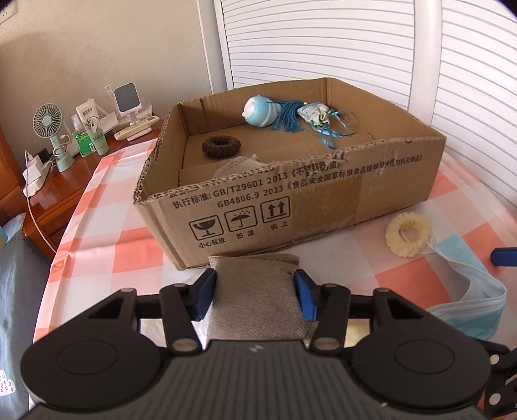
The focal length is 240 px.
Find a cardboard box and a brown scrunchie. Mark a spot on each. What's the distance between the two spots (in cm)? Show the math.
Cardboard box: at (291, 207), depth ~ 15.6 cm
Brown scrunchie: at (221, 146), depth ~ 26.5 cm
Difference across the image ~ 9.5 cm
Depth difference = 26.5 - 15.6 = 10.9 cm
Straight-line distance = sqrt(difference across the image**2 + depth difference**2) = sqrt(9.5**2 + 10.9**2) = 14.5 cm
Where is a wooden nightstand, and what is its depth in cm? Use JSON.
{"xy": [65, 181], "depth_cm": 46.1}
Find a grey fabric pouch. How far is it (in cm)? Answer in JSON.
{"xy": [255, 307], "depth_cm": 11.7}
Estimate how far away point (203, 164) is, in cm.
26.8
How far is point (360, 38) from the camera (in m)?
0.359
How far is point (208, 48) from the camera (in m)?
0.747
